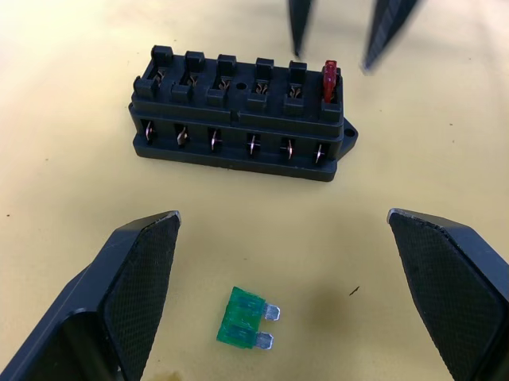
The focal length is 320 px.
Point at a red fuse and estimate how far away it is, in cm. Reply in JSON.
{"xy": [330, 78], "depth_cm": 12.6}
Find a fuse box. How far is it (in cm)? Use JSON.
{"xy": [242, 119], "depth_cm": 13.2}
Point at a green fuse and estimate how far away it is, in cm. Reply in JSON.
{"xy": [245, 320], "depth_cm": 10.5}
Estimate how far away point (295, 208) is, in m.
0.135
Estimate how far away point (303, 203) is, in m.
0.136
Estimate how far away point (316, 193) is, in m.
0.139
